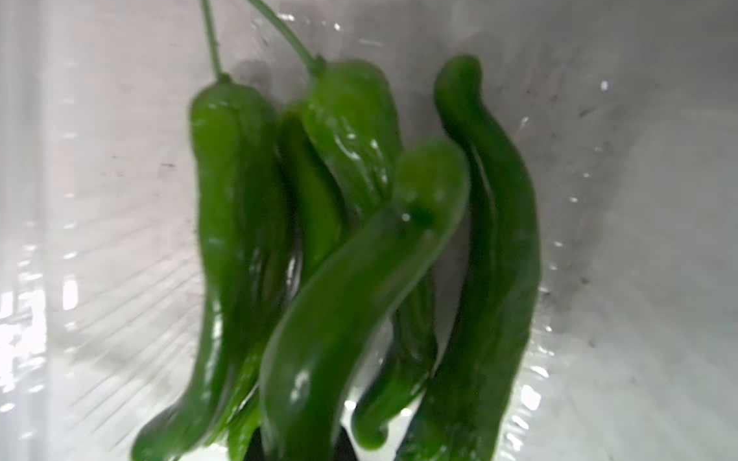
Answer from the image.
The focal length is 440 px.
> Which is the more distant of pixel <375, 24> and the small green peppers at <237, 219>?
pixel <375, 24>
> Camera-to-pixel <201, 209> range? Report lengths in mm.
around 88 millimeters
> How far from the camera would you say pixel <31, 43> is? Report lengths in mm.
around 118 millimeters
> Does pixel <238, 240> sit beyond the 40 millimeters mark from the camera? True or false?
true
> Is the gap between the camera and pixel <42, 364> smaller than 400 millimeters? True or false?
true
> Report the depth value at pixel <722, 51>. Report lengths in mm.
around 104 millimeters
